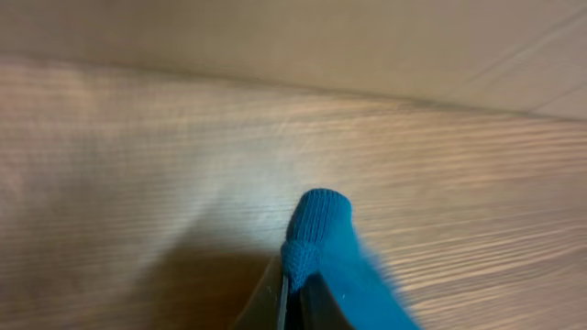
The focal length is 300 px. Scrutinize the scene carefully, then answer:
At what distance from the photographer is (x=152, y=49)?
0.626ft

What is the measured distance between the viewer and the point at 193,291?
0.18 m

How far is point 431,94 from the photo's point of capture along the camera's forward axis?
11.18 inches

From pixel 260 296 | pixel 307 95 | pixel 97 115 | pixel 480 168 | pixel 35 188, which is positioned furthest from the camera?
pixel 480 168

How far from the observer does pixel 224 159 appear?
210 millimetres

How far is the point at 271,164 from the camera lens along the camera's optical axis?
0.22 meters

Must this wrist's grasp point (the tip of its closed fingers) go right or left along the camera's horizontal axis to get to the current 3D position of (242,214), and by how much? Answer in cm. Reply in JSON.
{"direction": "left", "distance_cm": 3.5}

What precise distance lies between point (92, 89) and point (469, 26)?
0.824 feet

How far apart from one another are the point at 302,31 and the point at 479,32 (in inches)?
4.86

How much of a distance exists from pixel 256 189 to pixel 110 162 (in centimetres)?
9.3

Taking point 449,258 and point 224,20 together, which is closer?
point 224,20

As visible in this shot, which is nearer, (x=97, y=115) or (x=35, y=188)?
(x=35, y=188)

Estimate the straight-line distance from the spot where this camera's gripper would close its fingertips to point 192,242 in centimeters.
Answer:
11.3

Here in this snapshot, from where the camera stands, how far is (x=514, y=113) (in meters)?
0.35

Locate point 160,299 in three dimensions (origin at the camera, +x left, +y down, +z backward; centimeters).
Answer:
(7.9, 7.8, -17.2)

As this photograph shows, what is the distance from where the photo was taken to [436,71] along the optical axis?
0.25 meters

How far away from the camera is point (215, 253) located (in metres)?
0.19

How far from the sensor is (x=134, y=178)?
18.6 centimetres

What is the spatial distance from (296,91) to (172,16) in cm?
11.1

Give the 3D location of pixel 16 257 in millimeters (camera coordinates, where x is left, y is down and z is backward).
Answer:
(146, 48, -155)

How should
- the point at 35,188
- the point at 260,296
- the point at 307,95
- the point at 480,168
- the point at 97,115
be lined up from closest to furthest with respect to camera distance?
the point at 260,296 < the point at 35,188 < the point at 97,115 < the point at 307,95 < the point at 480,168

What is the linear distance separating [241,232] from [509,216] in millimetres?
269

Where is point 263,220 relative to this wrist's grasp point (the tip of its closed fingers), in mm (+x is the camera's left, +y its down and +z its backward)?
(21, 4, -112)

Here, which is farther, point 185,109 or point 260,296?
point 185,109

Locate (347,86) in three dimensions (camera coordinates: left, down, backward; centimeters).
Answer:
(-4.5, -6.8, -25.5)

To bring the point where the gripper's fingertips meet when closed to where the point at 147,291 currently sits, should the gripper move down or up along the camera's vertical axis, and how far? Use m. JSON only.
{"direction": "down", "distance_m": 0.039}
